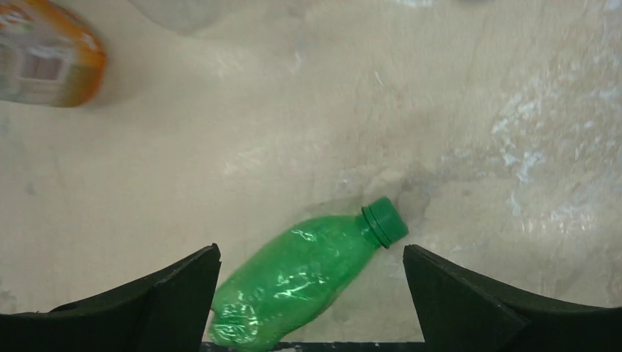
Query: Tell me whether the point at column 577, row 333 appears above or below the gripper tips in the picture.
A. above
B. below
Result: B.
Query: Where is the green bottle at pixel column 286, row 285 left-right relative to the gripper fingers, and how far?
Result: left: 17 mm
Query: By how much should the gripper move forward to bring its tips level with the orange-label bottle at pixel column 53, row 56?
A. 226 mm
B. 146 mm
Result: B.
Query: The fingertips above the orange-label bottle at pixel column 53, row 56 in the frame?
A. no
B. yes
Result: A.
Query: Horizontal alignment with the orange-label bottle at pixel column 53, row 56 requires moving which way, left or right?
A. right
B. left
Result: B.
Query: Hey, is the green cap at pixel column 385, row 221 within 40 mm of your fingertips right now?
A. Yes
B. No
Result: B.
